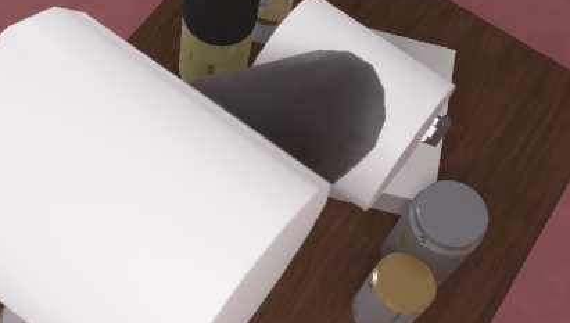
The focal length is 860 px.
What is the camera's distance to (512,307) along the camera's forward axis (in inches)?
76.27

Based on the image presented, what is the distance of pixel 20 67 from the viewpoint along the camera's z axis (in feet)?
0.76

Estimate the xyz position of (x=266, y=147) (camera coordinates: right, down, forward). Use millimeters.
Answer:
(-5, -4, 249)

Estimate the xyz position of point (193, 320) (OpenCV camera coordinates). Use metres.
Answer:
(-0.023, 0.040, 0.212)

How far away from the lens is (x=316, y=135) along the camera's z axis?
34.5cm

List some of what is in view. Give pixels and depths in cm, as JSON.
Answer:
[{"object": "jar", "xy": [440, 226], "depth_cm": 96.2}]

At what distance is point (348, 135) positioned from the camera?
39.0 centimetres

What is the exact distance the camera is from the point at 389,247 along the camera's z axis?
1.06 meters

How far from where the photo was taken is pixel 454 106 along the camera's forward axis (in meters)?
1.23

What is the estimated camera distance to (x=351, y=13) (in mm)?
1278

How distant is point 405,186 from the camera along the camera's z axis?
109.9cm
